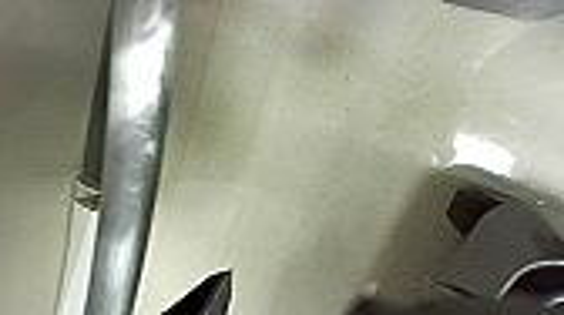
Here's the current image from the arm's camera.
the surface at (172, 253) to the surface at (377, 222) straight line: 54.8 cm.
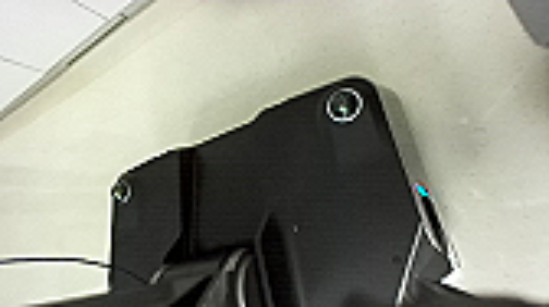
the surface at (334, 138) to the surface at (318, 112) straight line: 5.3 cm.
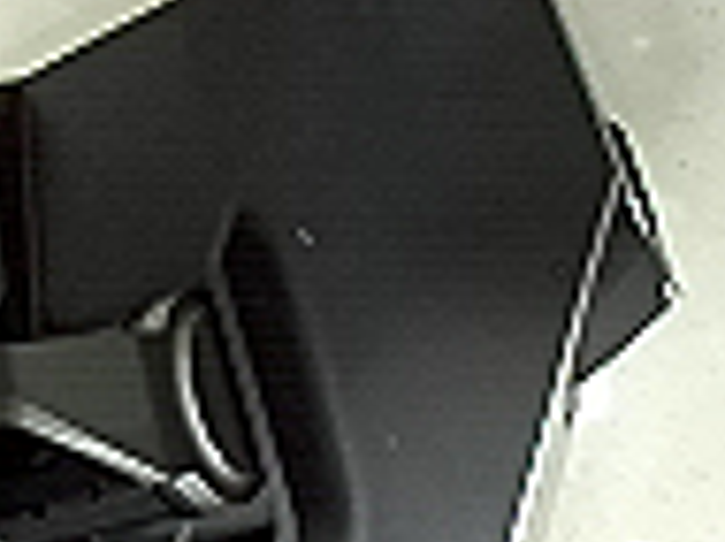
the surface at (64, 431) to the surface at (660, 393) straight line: 53.2 cm.
